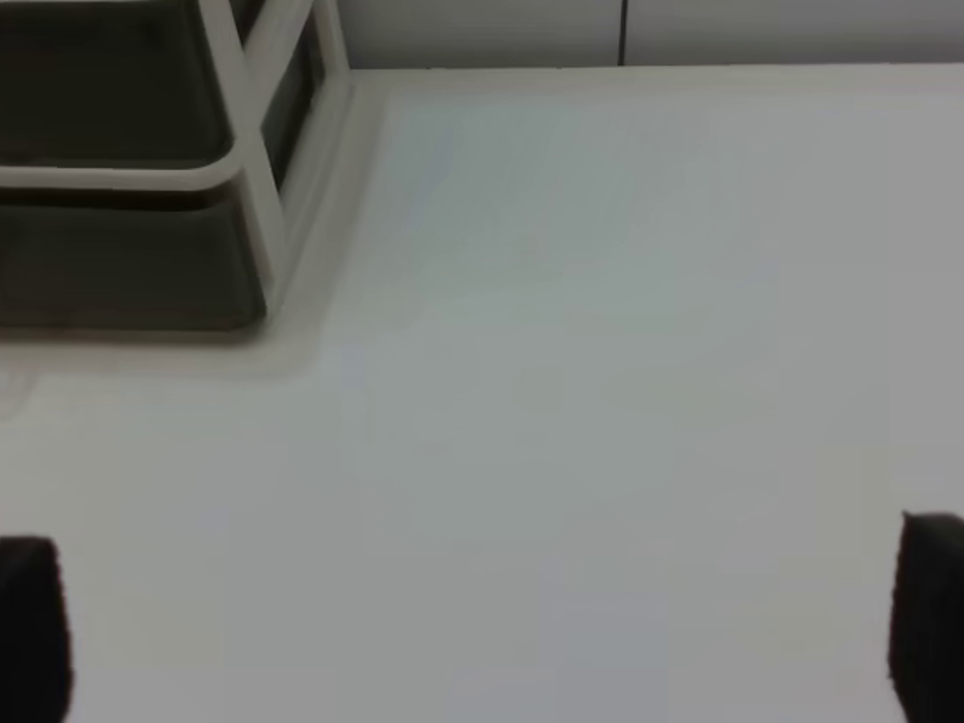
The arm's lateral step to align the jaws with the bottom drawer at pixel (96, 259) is 0.16 m to the left.
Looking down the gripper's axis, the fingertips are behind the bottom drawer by 0.35 m.
